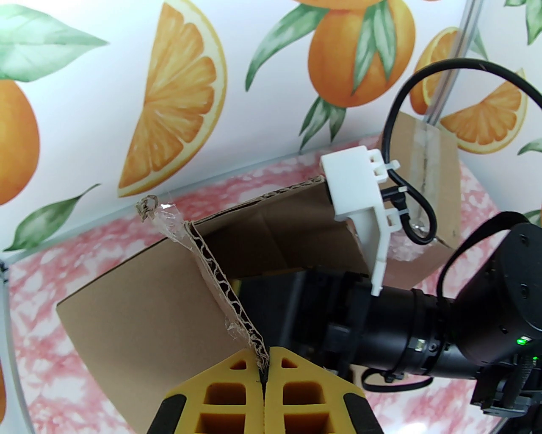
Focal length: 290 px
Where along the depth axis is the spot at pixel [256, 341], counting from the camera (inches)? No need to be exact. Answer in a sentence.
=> In camera coordinates, the spot at pixel [256, 341] has a depth of 3 inches.
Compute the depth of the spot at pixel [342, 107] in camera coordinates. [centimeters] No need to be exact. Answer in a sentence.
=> The z-distance from the camera to the spot at pixel [342, 107] is 54 centimeters.
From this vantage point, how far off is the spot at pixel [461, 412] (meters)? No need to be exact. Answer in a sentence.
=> In this image, the depth of the spot at pixel [461, 412] is roughly 0.29 meters.
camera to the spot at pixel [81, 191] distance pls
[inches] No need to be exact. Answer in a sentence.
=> Seen from the camera, the spot at pixel [81, 191] lies at a depth of 17 inches.
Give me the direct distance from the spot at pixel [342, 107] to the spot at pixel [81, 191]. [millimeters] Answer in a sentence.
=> The segment joining the spot at pixel [342, 107] and the spot at pixel [81, 191] has a length of 533 millimeters.
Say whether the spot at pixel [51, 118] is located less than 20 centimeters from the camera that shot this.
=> nope
